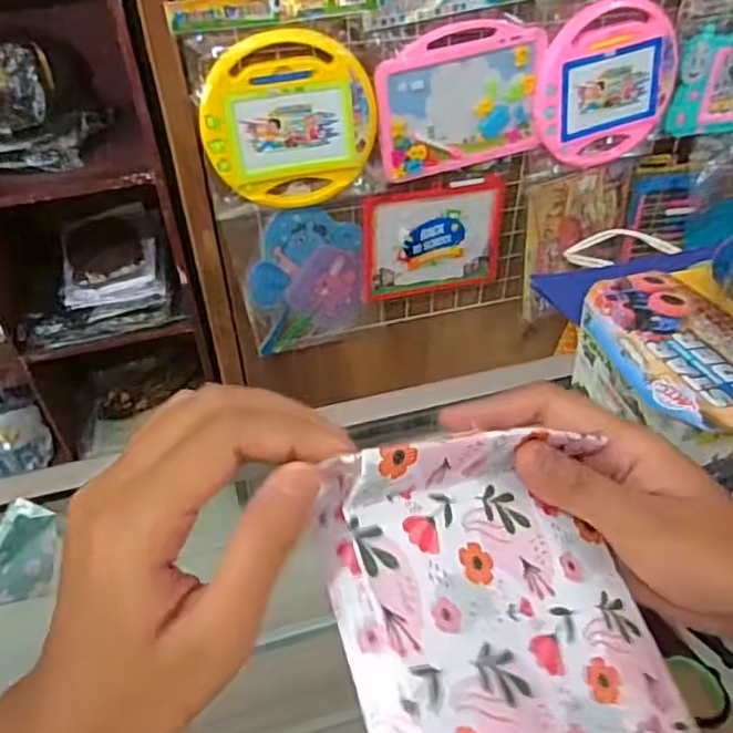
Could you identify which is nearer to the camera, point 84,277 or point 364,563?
point 364,563

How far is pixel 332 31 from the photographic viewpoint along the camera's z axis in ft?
3.357

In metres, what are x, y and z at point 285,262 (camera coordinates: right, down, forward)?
(-0.156, -0.198, 1.281)

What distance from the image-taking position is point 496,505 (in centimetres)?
22.8

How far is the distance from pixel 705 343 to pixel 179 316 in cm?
112.7

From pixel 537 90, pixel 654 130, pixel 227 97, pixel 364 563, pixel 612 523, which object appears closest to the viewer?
pixel 364 563

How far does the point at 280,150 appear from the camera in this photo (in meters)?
1.111

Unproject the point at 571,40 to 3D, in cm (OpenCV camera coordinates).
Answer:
(34.5, -54.7, 112.4)

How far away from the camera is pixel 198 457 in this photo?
7.38 inches

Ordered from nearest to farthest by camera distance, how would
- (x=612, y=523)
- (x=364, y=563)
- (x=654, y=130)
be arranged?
(x=364, y=563) < (x=612, y=523) < (x=654, y=130)

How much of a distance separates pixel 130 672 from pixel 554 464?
0.144 m

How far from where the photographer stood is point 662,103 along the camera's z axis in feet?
4.076

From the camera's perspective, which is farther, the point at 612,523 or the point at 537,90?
the point at 537,90

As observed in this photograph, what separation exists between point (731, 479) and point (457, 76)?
916mm

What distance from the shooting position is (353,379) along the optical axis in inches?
59.62

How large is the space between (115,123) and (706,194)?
1.217m

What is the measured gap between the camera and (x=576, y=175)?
1290mm

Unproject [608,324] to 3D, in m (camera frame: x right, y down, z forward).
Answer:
(0.148, -0.025, 0.411)

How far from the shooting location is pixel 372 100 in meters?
1.094

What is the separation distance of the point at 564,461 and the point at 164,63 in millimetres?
993

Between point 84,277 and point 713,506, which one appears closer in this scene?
point 713,506

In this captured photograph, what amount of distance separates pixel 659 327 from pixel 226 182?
887 millimetres

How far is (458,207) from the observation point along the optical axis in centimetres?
129.3
